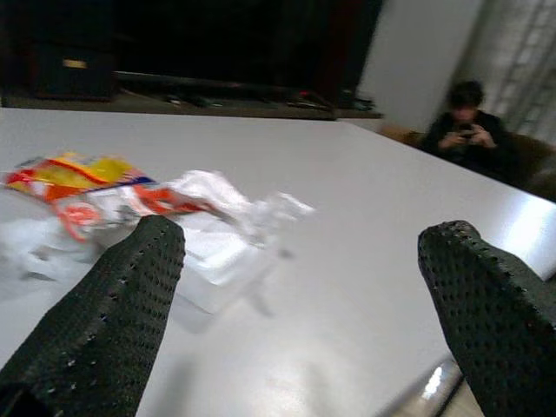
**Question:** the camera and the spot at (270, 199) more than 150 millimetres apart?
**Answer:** Yes

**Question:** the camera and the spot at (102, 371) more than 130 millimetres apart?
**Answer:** No

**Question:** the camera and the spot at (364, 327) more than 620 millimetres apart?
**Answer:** No

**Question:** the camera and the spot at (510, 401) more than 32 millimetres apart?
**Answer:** Yes

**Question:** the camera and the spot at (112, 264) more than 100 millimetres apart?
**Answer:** No

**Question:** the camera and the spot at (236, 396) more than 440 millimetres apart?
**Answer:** No

